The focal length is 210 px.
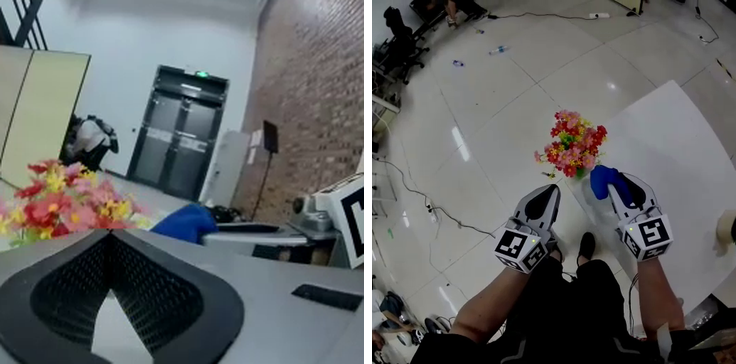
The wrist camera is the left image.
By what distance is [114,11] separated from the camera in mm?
4507

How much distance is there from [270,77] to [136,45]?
350.4 centimetres

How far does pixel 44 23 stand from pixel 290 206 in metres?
6.090

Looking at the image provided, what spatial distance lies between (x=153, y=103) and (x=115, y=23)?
2.677 meters

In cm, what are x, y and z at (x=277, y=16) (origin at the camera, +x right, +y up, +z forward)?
(223.9, 314.4, 354.5)

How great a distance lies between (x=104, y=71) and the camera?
480.5 centimetres

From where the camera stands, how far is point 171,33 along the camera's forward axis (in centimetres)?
479.4

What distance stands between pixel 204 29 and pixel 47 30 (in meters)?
4.282

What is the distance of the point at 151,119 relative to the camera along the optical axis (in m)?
5.243

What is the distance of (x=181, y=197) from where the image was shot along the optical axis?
5.573m

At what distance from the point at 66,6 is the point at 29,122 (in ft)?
15.435

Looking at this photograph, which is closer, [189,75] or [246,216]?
[246,216]

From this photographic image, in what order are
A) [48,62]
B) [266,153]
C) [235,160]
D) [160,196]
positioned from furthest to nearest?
[160,196] → [235,160] → [266,153] → [48,62]

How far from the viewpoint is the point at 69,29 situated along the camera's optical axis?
429.7 cm

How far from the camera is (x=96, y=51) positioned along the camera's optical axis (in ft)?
15.331

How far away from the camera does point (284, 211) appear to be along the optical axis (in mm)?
2544

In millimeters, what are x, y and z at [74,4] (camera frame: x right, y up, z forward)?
(-2803, 5143, 4041)

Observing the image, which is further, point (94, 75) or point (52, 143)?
point (94, 75)

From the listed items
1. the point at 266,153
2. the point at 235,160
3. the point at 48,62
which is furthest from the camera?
the point at 235,160

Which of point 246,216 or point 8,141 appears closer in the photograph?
point 8,141

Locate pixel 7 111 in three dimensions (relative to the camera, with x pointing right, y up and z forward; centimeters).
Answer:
(-216.5, 81.3, 188.9)

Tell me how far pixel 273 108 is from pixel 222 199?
200.5 cm

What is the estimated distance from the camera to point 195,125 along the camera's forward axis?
17.534 feet
